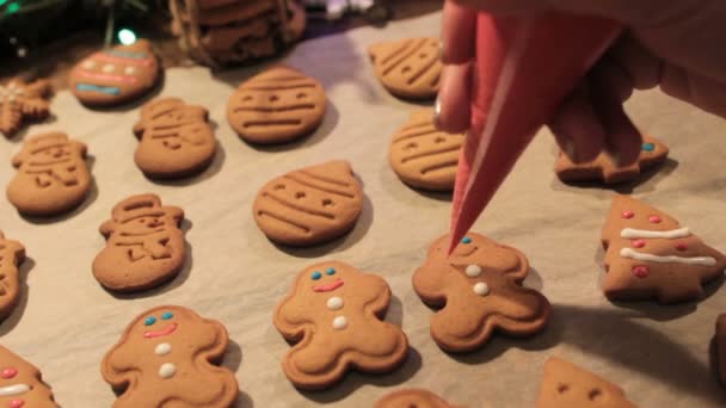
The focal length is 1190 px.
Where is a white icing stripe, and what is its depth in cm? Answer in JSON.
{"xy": [668, 258], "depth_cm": 63.1}
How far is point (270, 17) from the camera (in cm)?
82.6
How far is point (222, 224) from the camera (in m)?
0.708
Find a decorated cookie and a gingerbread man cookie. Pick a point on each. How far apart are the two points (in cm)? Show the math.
Decorated cookie: pixel (337, 326), depth ≈ 62.3 cm
Gingerbread man cookie: pixel (478, 294), depth ≈ 63.1 cm
Gap in the image plane ≈ 7.6 cm
Depth gap = 63.1 - 62.3 = 0.8 cm
Straight-line distance = √(gap in the image plane² + depth gap²) = √(7.6² + 0.8²) = 7.6 cm
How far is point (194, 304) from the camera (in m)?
0.661
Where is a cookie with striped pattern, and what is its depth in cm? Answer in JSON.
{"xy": [309, 204], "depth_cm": 69.3}
